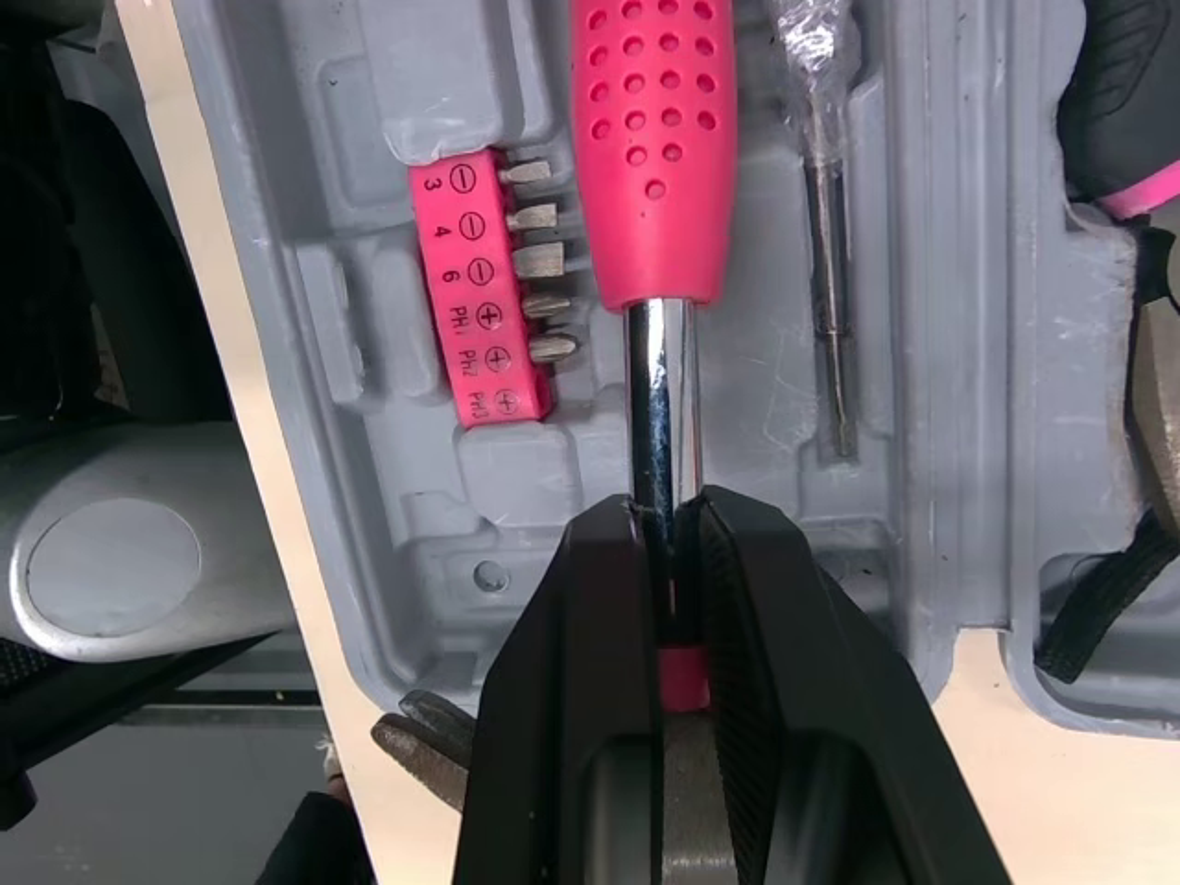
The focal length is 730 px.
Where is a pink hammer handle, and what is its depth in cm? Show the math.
Position in the image: (653, 59)
Opposite edges: (578, 156), (735, 153)
Span in pixels = sqrt((735 - 578)^2 + (156 - 153)^2) = 157 px
Real span ≈ 2.0 cm
Depth = focal length * real span / span in pixels = 730 * 2.0 / 157 = 9.3 cm
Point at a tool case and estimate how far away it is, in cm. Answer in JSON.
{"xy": [989, 487], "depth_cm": 12.3}
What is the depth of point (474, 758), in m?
0.062
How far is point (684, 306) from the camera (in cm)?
9.3
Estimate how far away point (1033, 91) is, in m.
0.105
